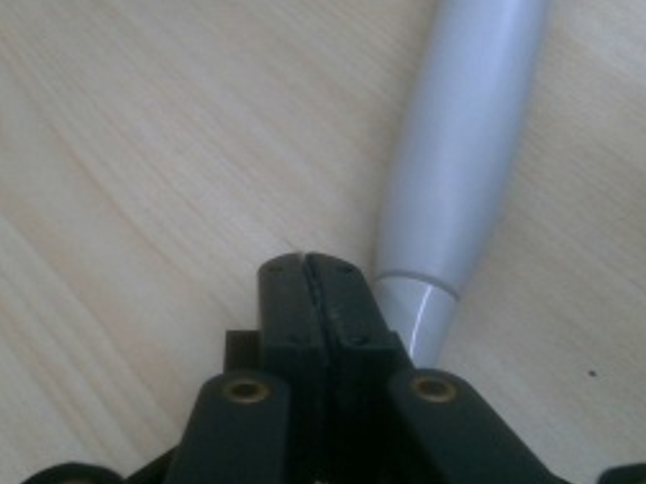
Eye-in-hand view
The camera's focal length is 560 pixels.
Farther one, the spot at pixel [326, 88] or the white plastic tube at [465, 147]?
The spot at pixel [326, 88] is deeper.
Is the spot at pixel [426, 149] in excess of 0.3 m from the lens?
no
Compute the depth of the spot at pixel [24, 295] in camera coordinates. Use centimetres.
11.5 cm.
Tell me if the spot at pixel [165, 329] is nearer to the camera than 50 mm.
no
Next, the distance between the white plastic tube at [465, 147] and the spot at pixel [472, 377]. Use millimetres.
It comes to 49 mm.
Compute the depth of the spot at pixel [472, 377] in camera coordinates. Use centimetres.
Around 12.0 cm.
